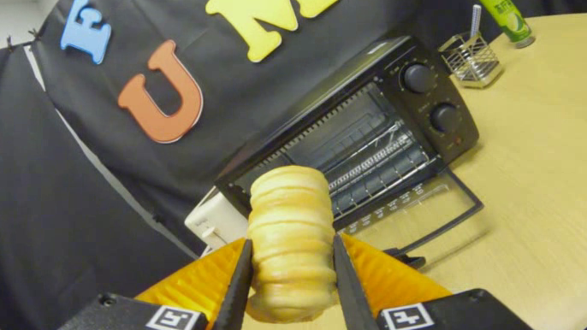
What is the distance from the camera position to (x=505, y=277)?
162 mm

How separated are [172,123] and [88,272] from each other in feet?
2.196

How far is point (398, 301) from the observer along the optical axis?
8.4 cm

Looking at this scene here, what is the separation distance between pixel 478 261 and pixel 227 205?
0.364m

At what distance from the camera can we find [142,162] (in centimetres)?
90.7

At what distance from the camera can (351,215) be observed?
1.241ft

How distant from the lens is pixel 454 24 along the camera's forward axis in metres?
0.590

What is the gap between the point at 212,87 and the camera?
2.588ft

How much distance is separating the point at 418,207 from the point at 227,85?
65.9cm

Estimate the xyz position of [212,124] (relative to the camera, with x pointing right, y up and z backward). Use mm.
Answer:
(-247, 138, -821)

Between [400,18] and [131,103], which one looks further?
[131,103]

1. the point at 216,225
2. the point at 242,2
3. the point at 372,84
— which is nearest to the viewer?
the point at 372,84

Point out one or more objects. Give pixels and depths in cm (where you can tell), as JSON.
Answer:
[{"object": "toaster oven", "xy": [364, 138], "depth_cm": 53.2}, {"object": "wire basket", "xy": [471, 59]}, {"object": "wooden table", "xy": [578, 160]}, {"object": "green bottle", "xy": [503, 10], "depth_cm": 33.5}]

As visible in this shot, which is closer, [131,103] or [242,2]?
[242,2]

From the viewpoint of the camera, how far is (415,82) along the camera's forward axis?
0.278 meters

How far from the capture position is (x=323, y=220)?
14.5 centimetres

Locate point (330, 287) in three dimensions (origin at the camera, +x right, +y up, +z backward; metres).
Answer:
(0.017, -0.067, -0.120)

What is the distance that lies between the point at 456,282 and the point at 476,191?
0.432ft
